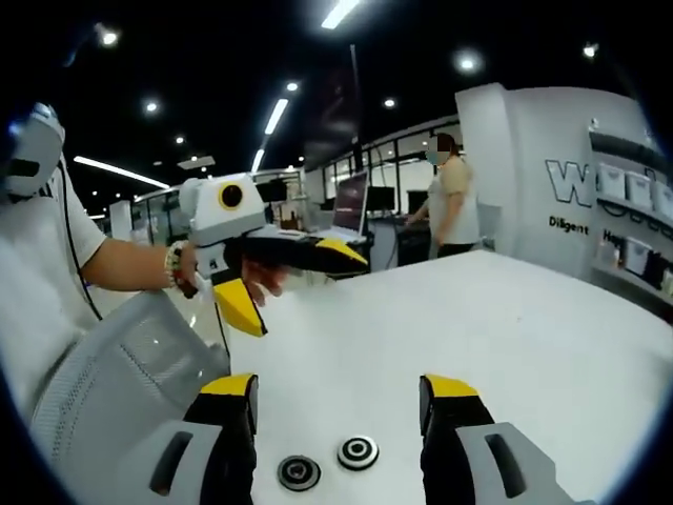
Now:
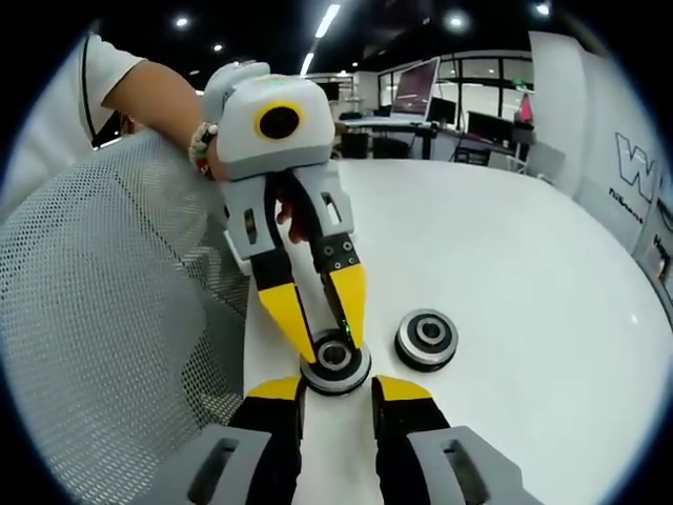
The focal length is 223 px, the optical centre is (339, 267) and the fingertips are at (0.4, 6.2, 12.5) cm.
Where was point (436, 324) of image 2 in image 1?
[361, 443]
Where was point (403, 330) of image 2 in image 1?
[340, 449]
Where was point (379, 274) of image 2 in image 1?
[322, 397]
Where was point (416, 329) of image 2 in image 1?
[348, 449]
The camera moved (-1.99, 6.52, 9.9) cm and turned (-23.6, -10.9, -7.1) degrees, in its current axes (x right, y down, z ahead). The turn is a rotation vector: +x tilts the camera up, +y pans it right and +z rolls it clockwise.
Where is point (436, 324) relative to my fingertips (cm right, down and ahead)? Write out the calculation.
Same point in image 1: (361, 443)
Lens distortion: too large to triangulate
Depth by eye ≈ 13.5 cm
Right of the camera ≈ 6.5 cm
Down from the camera ≈ 3.8 cm
Offset = (right, down, depth) − fingertips = (6.5, 3.8, 13.5) − (0.4, 6.2, 12.5) = (6.1, -2.4, 1.0) cm
Between the fingers? no
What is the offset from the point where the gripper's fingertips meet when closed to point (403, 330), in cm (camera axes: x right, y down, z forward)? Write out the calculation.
Same point in image 1: (340, 449)
Lens distortion: too large to triangulate
Depth by eye ≈ 13.6 cm
Right of the camera ≈ 4.2 cm
Down from the camera ≈ 4.1 cm
Offset = (right, down, depth) − fingertips = (4.2, 4.1, 13.6) − (0.4, 6.2, 12.5) = (3.8, -2.1, 1.1) cm
Between the fingers? no
